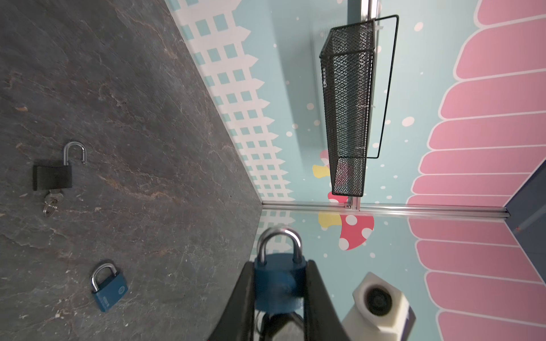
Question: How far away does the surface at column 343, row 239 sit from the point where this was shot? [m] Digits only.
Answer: 0.784

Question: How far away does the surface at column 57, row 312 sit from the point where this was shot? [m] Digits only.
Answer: 0.245

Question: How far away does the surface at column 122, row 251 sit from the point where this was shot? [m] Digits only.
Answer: 0.319

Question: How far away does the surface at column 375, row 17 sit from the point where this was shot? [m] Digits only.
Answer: 0.375

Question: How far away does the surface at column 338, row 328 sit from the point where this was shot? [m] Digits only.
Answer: 0.059

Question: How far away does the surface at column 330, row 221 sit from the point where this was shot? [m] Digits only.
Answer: 0.850

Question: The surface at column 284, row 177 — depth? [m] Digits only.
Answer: 0.822

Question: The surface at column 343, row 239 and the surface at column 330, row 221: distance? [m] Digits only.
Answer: 0.091

